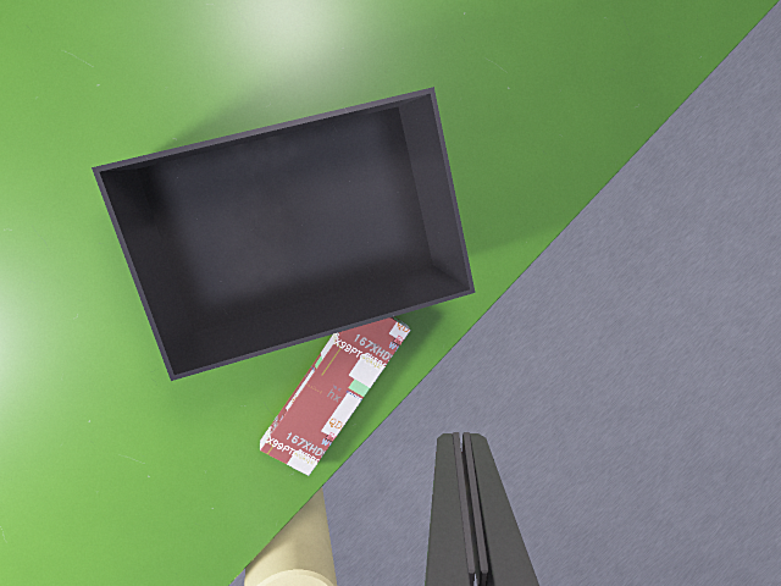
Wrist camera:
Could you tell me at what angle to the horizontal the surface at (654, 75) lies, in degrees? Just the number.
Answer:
0
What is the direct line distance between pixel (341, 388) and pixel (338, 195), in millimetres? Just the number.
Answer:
163
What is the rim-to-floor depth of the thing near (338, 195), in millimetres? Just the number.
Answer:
97
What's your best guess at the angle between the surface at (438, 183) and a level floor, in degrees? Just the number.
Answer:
90
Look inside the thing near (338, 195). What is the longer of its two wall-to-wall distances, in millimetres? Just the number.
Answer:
209
